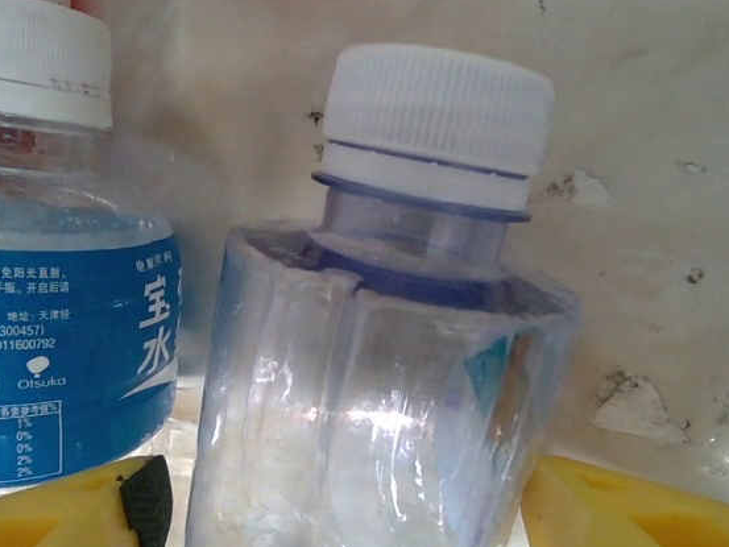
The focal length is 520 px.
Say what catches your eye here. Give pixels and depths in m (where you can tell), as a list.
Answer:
- Otsuka bottle [41, 335]: 0.088 m
- clear white-capped bottle [382, 401]

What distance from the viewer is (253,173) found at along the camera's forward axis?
0.122 meters

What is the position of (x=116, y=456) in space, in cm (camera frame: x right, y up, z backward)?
(-5.1, -3.8, -10.4)

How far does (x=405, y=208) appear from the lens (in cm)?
6.8

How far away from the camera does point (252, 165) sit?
122 millimetres

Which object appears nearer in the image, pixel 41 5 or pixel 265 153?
pixel 41 5

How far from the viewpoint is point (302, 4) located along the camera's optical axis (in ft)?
0.366

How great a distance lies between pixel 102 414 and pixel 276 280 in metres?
0.058

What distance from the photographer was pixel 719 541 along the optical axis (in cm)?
6.8

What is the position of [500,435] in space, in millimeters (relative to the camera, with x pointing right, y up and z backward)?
(19, -23, -72)

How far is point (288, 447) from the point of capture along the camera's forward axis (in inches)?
2.69

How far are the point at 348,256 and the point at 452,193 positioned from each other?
0.051ft

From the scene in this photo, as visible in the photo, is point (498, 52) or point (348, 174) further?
point (498, 52)

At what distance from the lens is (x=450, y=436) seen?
0.068m

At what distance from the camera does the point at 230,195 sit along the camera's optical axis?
0.126 metres

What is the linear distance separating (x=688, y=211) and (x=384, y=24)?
0.067 meters

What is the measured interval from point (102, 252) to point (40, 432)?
35 mm

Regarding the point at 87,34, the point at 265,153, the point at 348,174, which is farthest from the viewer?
the point at 265,153
